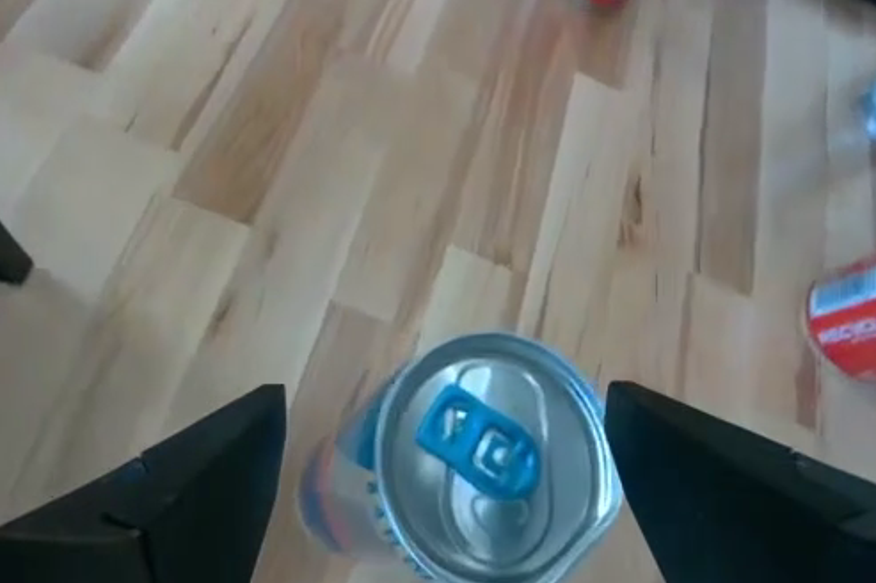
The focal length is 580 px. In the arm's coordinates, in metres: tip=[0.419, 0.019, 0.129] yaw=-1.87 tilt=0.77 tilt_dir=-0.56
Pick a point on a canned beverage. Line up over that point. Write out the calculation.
Canned beverage: pixel (459, 486)
Spot straight below the gripper: (444, 416)
Offset right in the image ≈ 0.004 m
Offset up in the image ≈ -0.012 m
Image right, in the arm's axes = (cos(yaw), sin(yaw)) = (cos(-1.87), sin(-1.87)) = (-0.295, -0.956)
Image up, in the arm's axes = (-sin(yaw), cos(yaw)) = (0.956, -0.295)
Move = offset right × image right + offset up × image up = 0.004 × (-0.295, -0.956) + (-0.012) × (0.956, -0.295) = (-0.013, 0.000) m
Goal = tip + move = (0.419, 0.019) + (-0.013, 0.000) = (0.406, 0.019) m
Length of the move = √((-0.013)² + 0.000²) = 0.013 m
Lined up to begin with (within 0.02 m)? 0.013 < 0.02, so yes
